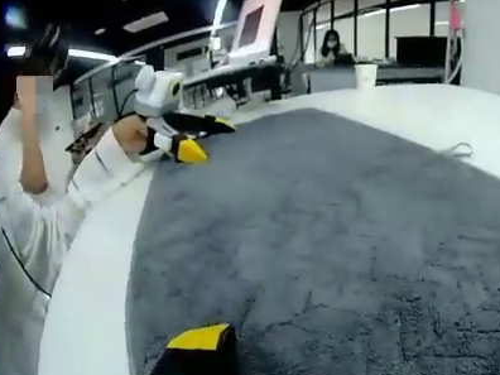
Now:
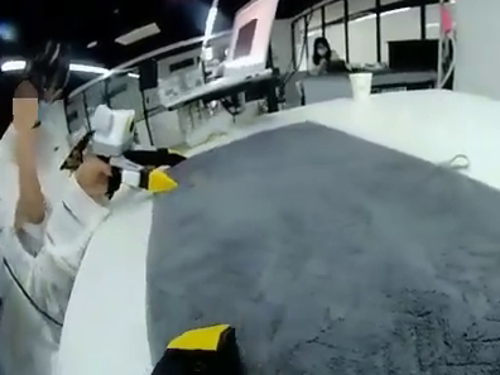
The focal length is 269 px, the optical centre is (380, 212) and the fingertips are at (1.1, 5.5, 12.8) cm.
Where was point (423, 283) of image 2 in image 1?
[413, 268]
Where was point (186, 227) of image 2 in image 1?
[178, 203]
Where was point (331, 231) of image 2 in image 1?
[321, 212]
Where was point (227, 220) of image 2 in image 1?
[219, 197]
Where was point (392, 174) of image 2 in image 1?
[391, 160]
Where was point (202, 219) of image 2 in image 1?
[195, 195]
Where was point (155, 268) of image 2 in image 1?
[142, 244]
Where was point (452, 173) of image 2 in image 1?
[454, 161]
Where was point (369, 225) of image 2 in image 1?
[360, 207]
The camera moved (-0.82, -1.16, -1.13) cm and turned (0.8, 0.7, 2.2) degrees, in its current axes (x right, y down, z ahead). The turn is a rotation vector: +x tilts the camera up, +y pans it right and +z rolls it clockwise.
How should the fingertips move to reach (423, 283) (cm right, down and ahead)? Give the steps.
Same point in image 1: (413, 268)
Lens distortion: too large to triangulate
Estimated depth ≈ 16.4 cm
Right of the camera ≈ 2.7 cm
Down from the camera ≈ 4.5 cm
Offset = (right, down, depth) - fingertips = (2.7, 4.5, 16.4) - (1.1, 5.5, 12.8) = (1.6, -1.0, 3.6) cm
Between the fingers? no
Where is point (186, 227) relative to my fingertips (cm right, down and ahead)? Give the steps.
Same point in image 1: (178, 203)
Lens distortion: too large to triangulate
Estimated depth ≈ 22.2 cm
Right of the camera ≈ -19.8 cm
Down from the camera ≈ 1.6 cm
Offset = (right, down, depth) - fingertips = (-19.8, 1.6, 22.2) - (1.1, 5.5, 12.8) = (-20.9, -3.9, 9.4) cm
Between the fingers? no
